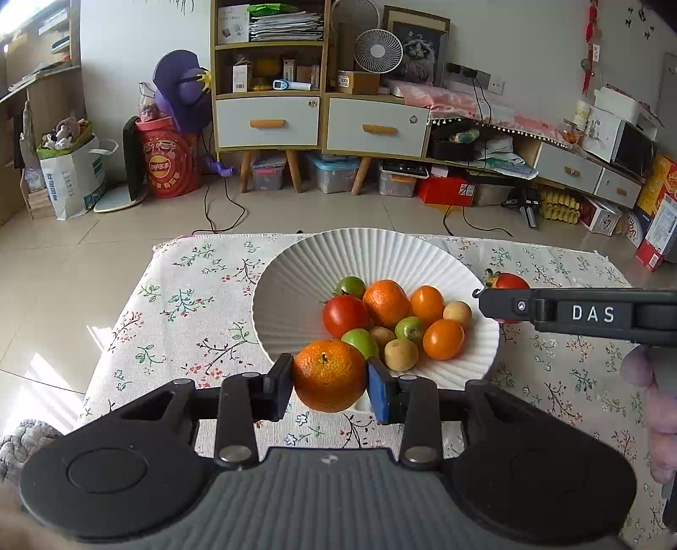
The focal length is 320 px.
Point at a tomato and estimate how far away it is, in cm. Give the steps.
Position in the image: (344, 314)
Opposite edges: (323, 322), (365, 306)
Span in pixels = sqrt((365 - 323)^2 + (322 - 306)^2) = 45 px
Actual span ≈ 3.7 cm
Distance = focal length * actual span / span in pixels = 320 * 3.7 / 45 = 26.3 cm
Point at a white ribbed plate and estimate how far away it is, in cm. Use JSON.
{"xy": [295, 287], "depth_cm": 28.2}
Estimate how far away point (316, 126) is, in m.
0.983
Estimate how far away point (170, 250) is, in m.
0.359
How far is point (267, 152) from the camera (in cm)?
111.4
